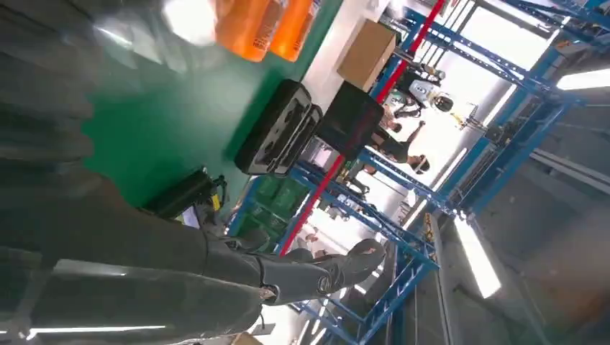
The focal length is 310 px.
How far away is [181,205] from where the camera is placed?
0.545 meters

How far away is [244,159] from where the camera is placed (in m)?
0.752

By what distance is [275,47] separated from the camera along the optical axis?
49.3cm

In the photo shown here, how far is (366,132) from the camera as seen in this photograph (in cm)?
189.3

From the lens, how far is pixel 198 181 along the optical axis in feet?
1.851

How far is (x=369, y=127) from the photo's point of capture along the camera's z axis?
6.192ft

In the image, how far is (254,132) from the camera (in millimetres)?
746

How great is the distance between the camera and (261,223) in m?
3.189
